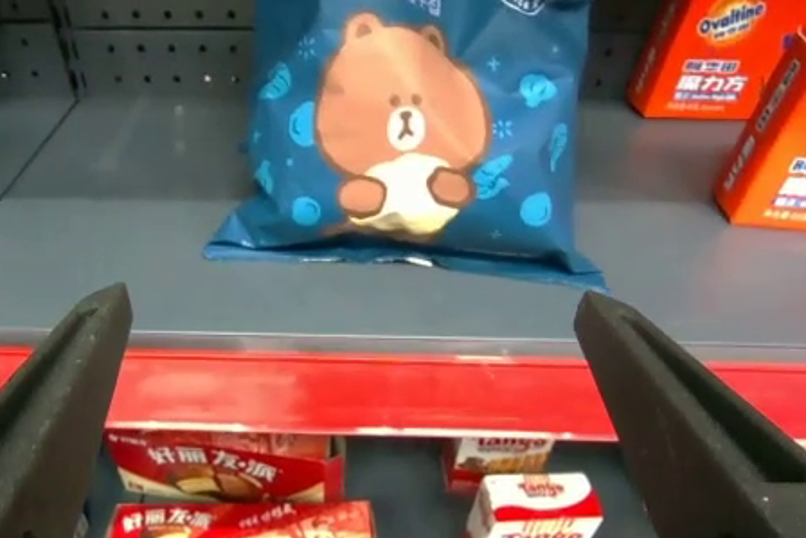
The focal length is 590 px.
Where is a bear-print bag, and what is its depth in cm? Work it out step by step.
Pixel: (416, 92)
Edge pixels: (247, 143), (573, 143)
Size in pixels = 573 - 247 = 326 px
Actual size: about 17.2 cm
Depth = focal length * actual size / size in pixels = 590 * 17.2 / 326 = 31.1 cm
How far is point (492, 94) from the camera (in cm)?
29.3
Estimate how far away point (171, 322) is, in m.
0.296
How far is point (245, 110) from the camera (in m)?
0.487
